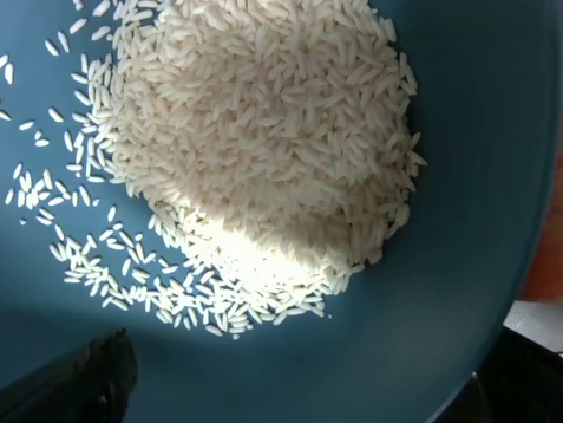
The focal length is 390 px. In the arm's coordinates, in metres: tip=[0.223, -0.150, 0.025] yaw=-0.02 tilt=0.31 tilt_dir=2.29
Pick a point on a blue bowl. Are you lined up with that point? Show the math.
Blue bowl: pixel (375, 364)
Spot straight below the gripper: (318, 295)
Error right in the picture ≈ 0.019 m
Error up in the picture ≈ -0.007 m
Picture right, in the arm's axes = (cos(yaw), sin(yaw)) = (cos(-0.02), sin(-0.02)) = (1.000, -0.020)
Picture up, in the arm's axes = (-sin(yaw), cos(yaw)) = (0.020, 1.000)
Move = error right · picture right + error up · picture up = 0.019 · (1.000, -0.020) + (-0.007) · (0.020, 1.000) = (0.019, -0.007) m
Goal = tip + move = (0.223, -0.150) + (0.019, -0.007) = (0.242, -0.157) m
Distance to move = √(0.019² + (-0.007)²) = 0.02025 m
Lined up (within 0.02 m)? 0.02025 ≥ 0.02, so no
